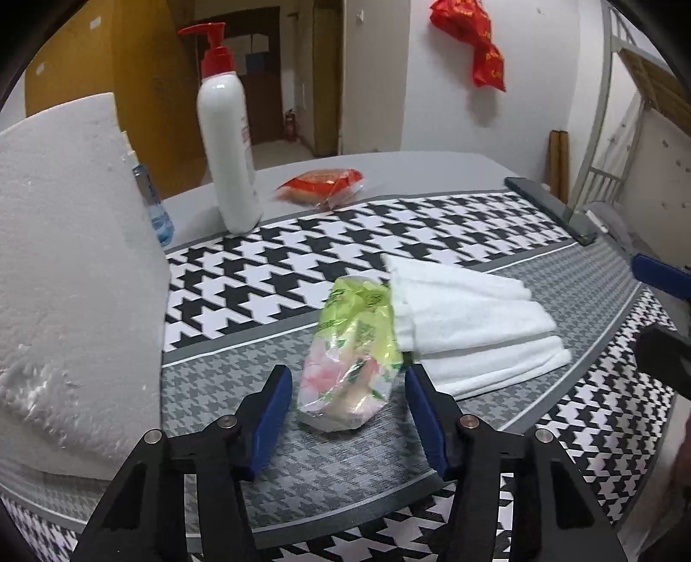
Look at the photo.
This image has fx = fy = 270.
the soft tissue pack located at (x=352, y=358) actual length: 7.6 cm
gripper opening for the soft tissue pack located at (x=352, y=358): 4.0 cm
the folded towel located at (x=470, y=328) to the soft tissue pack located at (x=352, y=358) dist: 6.9 cm
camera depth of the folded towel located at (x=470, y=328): 13.2 cm
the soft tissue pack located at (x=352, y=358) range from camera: 10.9 cm
